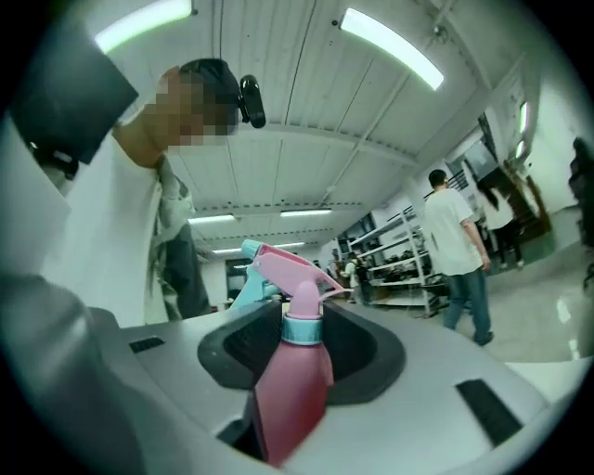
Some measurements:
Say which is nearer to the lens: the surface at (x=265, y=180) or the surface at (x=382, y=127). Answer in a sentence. Weighing the surface at (x=265, y=180) against the surface at (x=382, y=127) for camera distance, the nearer is the surface at (x=382, y=127).
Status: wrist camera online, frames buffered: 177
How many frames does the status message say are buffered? 177 frames
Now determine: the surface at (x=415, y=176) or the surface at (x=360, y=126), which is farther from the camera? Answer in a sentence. From the camera's viewpoint, the farther of the surface at (x=415, y=176) and the surface at (x=360, y=126) is the surface at (x=415, y=176).
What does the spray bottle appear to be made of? Plastic
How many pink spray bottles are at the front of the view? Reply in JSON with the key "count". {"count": 1}
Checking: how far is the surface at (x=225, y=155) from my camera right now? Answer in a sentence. The surface at (x=225, y=155) appears at a camera distance of 1.60 m.
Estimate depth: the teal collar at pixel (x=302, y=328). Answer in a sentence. Measured from the camera, the teal collar at pixel (x=302, y=328) is 0.09 m away.
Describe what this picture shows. A fisheye view of a pink spray bottle held close to the camera in a workshop-like room, with a person leaning in at the left and others standing in the background.
